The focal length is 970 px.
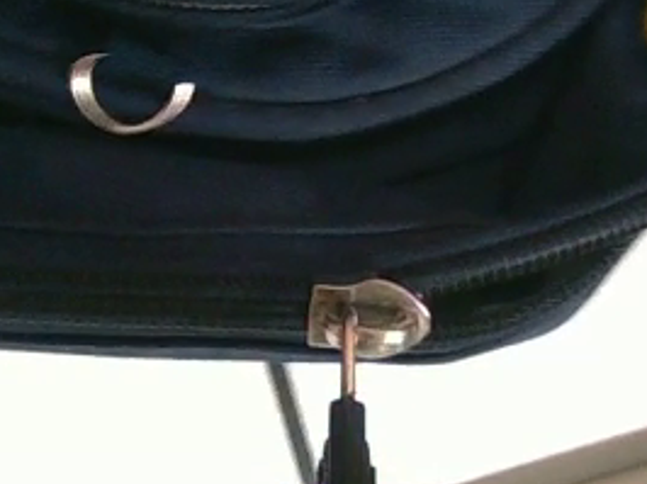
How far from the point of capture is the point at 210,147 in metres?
0.12

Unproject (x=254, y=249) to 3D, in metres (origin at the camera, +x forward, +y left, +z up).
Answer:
(0.120, 0.009, -0.001)

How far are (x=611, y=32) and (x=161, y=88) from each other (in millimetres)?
65

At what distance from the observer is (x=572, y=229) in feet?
0.41

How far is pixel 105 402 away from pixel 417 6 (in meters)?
0.08

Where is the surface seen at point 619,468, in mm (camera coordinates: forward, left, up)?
(190, -58, -44)

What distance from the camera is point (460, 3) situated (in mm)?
124

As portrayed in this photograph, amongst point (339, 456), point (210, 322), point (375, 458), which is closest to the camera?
point (339, 456)

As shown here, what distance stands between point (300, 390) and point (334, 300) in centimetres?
5.3

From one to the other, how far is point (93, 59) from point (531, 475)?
0.383ft

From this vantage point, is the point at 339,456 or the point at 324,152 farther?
the point at 324,152

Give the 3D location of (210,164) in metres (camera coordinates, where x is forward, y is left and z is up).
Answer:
(0.123, 0.014, 0.010)

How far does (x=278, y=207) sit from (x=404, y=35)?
0.090ft

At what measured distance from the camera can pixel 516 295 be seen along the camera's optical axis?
130 millimetres

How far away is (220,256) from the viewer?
0.12 m

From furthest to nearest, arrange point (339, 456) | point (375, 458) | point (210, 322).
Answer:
point (375, 458) > point (210, 322) > point (339, 456)

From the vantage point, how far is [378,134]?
131mm

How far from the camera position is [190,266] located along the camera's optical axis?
0.12 m

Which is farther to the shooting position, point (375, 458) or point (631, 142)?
point (375, 458)

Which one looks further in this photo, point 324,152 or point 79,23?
point 324,152

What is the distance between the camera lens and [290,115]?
120mm

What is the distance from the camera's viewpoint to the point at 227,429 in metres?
0.16

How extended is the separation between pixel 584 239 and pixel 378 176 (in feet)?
0.09
